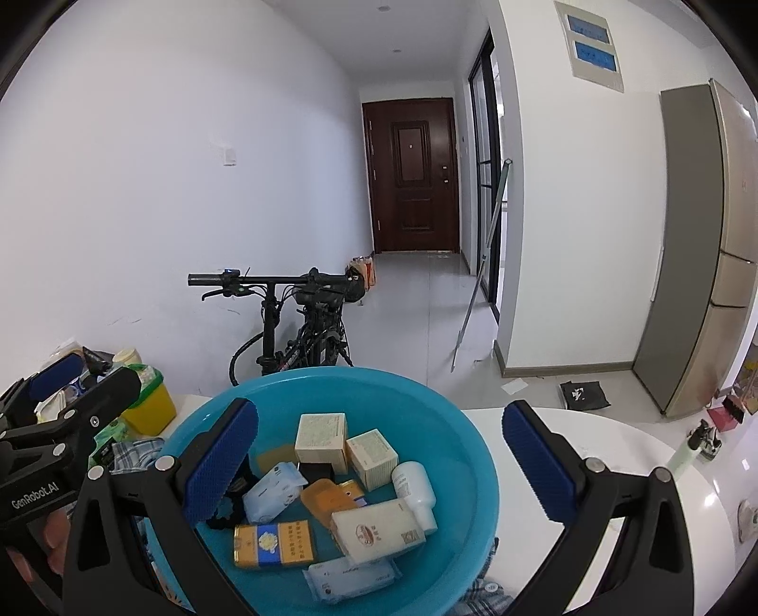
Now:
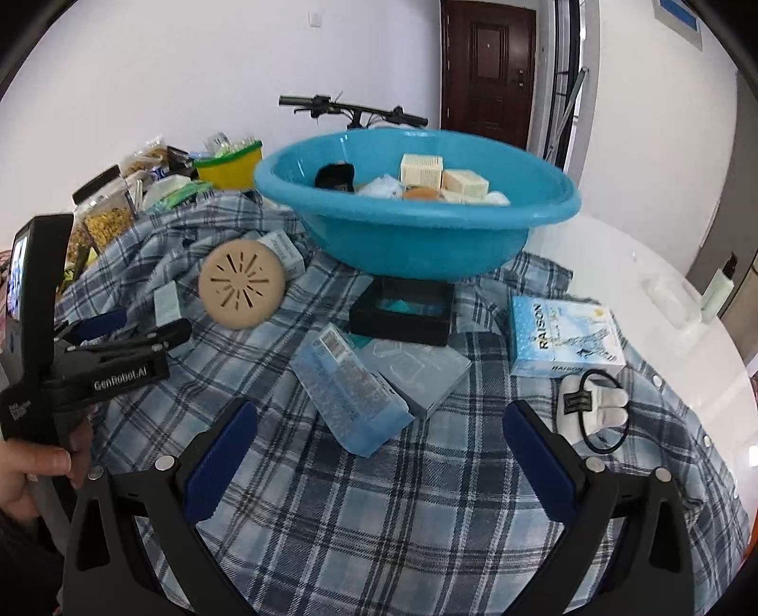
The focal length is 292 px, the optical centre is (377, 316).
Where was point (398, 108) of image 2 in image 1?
[313, 270]
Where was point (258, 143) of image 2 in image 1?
[158, 378]
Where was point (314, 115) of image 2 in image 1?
[226, 295]
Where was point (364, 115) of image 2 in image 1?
[278, 287]
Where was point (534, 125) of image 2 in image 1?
[464, 223]
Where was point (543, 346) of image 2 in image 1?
out of view
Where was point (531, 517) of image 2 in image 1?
out of view
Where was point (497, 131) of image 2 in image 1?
[429, 235]
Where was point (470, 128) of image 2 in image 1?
[402, 237]
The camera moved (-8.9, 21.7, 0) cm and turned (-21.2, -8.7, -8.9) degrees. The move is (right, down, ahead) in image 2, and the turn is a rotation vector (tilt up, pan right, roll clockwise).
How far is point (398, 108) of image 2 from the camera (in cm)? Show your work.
Match in image 1: (313, 270)
Lens distortion: too large to triangulate
Depth ≈ 78.0 cm
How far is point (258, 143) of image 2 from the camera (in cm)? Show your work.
Match in image 1: (158, 378)
Lens distortion: too large to triangulate
Depth ≈ 43.7 cm
